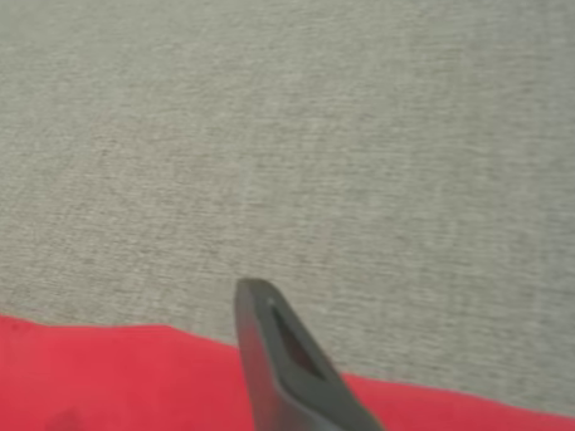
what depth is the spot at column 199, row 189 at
Roughly 204mm.
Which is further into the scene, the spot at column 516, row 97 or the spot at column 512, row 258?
The spot at column 516, row 97.
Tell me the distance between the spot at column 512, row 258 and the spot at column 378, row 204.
Roughly 36mm.
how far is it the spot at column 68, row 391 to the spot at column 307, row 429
Roughly 91mm.
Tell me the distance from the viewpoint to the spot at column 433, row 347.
Roughly 155mm.
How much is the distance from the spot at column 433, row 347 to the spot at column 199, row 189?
Roughly 86mm.
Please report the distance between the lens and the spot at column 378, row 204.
Roughly 187mm.
